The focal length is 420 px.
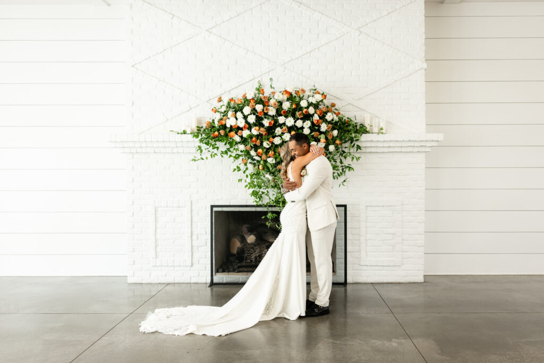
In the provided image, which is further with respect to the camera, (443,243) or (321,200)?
(443,243)

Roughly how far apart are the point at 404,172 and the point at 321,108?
1333 mm

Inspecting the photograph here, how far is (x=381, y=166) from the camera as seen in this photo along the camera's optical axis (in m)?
5.18

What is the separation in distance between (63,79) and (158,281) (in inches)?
117

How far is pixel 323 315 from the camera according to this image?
3.96m

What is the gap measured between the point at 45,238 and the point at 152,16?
325 cm

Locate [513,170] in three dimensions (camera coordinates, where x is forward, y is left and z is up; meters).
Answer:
(5.55, -3.22, 0.14)

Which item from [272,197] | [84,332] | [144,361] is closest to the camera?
[144,361]

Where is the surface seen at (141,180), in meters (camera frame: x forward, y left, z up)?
(5.22, 1.64, 0.01)

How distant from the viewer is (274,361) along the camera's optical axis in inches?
117

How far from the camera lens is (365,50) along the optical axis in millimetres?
5176

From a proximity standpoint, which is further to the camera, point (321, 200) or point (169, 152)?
point (169, 152)

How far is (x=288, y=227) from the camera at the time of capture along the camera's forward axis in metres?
3.99

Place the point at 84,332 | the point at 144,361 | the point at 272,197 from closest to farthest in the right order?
the point at 144,361 → the point at 84,332 → the point at 272,197

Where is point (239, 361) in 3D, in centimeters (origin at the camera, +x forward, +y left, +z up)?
(298, 23, -128)

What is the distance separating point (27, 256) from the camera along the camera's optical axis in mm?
5645

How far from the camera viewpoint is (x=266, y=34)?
5.18 m

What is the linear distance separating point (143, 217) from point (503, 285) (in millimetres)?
4462

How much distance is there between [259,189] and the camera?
16.5ft

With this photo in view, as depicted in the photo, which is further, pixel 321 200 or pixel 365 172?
pixel 365 172

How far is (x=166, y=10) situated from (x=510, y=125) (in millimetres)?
4696

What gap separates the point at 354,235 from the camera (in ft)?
17.0

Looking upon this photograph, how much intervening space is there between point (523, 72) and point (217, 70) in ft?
13.2
